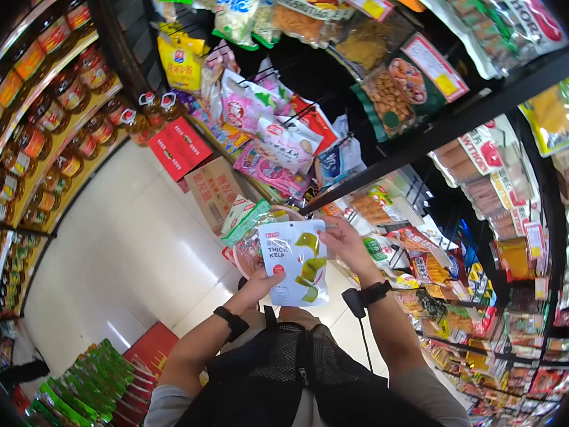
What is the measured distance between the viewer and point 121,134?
3.734 ft

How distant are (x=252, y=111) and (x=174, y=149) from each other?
0.655 metres

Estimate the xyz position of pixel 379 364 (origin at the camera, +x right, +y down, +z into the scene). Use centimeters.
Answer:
(20.9, 33.3, 36.4)

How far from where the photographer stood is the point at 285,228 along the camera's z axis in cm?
51.1

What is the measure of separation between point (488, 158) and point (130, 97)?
1938mm

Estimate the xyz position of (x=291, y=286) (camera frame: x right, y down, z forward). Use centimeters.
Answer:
(1.7, 18.5, 53.3)

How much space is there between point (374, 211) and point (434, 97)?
415 millimetres

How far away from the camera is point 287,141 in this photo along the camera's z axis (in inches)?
29.36

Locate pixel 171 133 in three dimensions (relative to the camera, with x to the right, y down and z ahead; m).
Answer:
(-0.686, -0.487, 1.136)

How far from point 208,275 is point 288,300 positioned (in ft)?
2.876

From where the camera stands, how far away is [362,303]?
414 mm

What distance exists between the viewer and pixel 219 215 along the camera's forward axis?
108.0cm

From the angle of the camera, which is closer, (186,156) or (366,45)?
(366,45)

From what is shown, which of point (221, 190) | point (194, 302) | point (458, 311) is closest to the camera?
point (458, 311)

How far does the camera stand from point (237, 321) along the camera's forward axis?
1.499ft

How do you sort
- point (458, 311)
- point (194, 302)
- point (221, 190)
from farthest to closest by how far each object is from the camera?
1. point (194, 302)
2. point (221, 190)
3. point (458, 311)

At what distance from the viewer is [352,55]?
438mm

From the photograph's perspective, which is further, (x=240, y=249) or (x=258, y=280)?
(x=240, y=249)

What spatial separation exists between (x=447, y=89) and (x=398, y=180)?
0.432 metres

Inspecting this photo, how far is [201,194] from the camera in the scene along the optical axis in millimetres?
1073

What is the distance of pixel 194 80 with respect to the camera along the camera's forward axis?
0.849m

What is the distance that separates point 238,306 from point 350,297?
0.254 metres

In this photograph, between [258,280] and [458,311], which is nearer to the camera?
[258,280]
